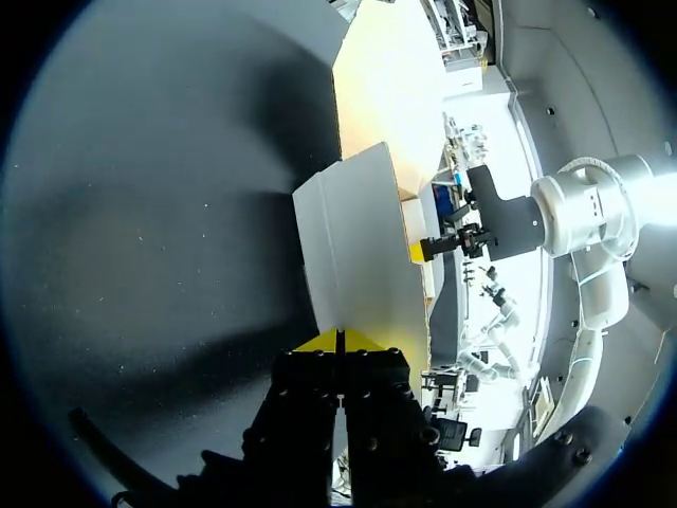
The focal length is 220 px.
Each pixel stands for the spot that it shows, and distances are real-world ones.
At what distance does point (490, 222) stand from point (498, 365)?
163.3cm

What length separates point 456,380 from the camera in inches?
62.64

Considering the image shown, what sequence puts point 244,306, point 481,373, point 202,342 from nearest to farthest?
point 202,342, point 244,306, point 481,373

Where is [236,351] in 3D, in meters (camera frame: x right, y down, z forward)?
(-0.050, 0.050, 0.090)

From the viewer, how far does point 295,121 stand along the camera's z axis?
0.14m

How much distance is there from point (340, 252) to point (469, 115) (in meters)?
5.52

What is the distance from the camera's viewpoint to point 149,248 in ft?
0.21

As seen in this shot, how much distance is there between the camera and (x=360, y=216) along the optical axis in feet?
0.35

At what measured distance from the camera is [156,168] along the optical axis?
0.216 ft

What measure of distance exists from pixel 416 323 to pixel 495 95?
5.26 m

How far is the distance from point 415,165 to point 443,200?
4.16m

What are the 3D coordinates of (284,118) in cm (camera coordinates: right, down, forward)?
(-4.0, -9.1, 13.4)

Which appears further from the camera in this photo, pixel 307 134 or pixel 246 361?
pixel 307 134

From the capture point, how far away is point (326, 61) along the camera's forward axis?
0.20 meters

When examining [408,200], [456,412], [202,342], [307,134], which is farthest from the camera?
[456,412]

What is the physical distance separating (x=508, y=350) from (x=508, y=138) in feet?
15.48

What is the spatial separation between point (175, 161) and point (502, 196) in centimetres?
512.8

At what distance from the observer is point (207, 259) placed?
0.09 metres

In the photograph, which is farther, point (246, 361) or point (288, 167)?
point (288, 167)

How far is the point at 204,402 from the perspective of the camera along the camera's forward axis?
6.9 centimetres

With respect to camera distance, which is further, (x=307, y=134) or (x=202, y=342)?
(x=307, y=134)

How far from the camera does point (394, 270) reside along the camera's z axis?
0.334 ft

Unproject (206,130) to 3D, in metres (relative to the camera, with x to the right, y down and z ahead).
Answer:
(-0.068, -0.059, 0.087)
